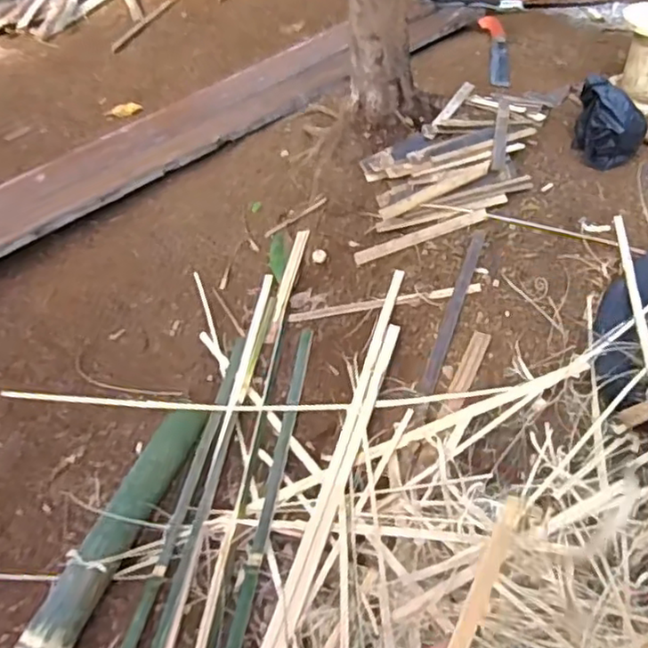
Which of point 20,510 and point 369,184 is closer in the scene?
point 20,510

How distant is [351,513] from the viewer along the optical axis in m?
0.894

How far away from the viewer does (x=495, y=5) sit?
1839mm

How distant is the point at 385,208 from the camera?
1.155 m

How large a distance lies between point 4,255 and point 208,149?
0.459m

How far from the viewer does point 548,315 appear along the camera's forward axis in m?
1.013

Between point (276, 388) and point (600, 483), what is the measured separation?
50.7cm

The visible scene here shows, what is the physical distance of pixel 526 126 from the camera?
1.236 metres

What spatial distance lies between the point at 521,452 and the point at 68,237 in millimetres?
1008

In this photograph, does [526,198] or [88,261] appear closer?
[526,198]

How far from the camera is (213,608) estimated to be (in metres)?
0.859

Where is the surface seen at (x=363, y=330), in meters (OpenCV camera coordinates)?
(0.074, 0.007, 1.066)

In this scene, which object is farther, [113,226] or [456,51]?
[456,51]

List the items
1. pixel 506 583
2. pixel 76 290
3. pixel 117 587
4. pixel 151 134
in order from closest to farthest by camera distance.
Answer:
pixel 506 583 → pixel 117 587 → pixel 76 290 → pixel 151 134

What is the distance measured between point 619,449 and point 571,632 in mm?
261

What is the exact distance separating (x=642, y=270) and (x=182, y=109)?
1.232 meters

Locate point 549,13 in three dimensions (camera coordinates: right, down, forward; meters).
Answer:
(0.693, -0.956, 1.769)

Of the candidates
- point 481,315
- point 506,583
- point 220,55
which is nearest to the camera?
point 506,583

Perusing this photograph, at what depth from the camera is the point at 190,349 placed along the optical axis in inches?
44.93

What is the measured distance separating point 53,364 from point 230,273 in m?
0.330

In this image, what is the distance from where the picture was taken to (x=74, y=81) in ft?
6.315

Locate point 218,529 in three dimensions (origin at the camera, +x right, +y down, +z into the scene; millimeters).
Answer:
(-131, 272, 929)

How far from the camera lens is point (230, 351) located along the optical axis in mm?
1109
